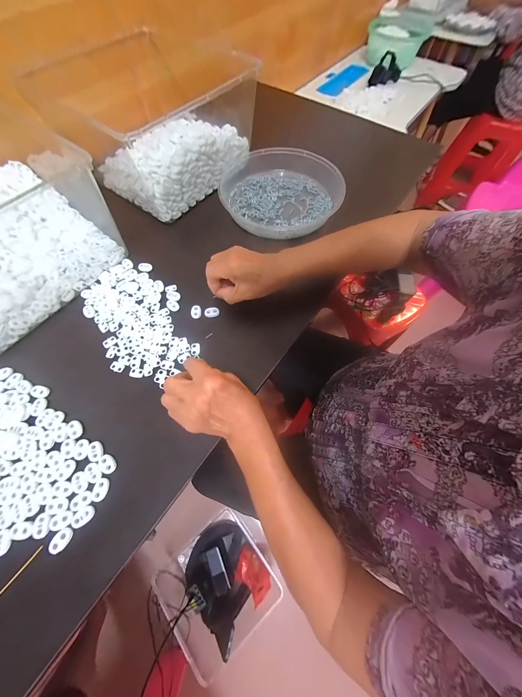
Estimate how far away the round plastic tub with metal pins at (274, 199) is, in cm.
44.1
